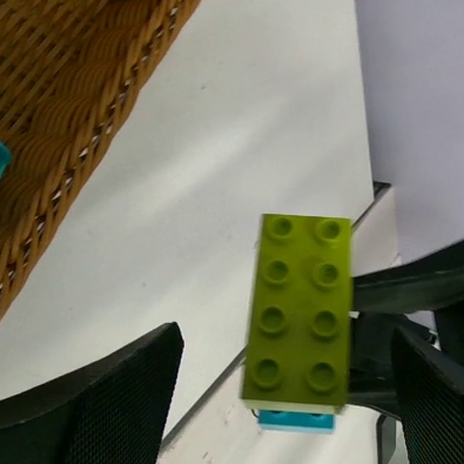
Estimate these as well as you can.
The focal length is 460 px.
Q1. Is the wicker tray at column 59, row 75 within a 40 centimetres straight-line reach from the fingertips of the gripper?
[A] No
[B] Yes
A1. [B] Yes

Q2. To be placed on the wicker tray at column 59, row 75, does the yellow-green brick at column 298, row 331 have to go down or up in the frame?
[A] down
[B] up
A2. [B] up

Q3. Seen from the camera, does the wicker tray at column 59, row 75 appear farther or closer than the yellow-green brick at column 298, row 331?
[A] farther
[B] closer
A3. [A] farther

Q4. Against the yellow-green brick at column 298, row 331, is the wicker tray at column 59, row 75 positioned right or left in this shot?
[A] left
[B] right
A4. [A] left

